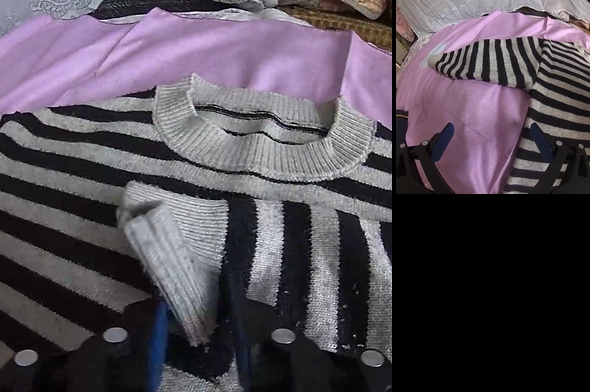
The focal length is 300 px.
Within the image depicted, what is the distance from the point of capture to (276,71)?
23.0 cm

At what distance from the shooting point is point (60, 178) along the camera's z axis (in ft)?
0.610

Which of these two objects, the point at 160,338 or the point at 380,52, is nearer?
the point at 160,338

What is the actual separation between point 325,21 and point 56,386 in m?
0.451

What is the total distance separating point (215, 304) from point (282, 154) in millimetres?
105

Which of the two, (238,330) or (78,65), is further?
(78,65)

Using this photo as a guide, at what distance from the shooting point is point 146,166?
0.614 ft

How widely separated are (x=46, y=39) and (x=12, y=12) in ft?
0.793

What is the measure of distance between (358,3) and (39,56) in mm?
450

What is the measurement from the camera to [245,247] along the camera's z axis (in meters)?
0.133

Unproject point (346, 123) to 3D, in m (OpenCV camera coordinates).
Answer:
(0.104, -0.051, 0.184)

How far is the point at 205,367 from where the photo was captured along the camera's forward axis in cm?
10.3

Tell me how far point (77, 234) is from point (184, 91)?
0.133 metres

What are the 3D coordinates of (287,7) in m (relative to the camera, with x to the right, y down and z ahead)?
(0.137, -0.289, 0.370)

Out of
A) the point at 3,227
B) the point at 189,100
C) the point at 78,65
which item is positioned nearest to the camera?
the point at 3,227

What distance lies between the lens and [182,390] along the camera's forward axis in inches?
3.86

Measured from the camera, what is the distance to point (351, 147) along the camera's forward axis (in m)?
0.176

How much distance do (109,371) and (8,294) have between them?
0.340 feet

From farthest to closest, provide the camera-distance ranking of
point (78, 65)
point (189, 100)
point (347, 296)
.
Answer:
point (78, 65) → point (189, 100) → point (347, 296)

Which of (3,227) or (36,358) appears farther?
(3,227)

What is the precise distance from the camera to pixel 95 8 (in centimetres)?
43.2

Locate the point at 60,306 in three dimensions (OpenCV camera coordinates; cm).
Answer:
(-6.7, 5.3, 12.7)

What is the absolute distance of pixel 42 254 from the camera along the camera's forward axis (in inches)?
5.80
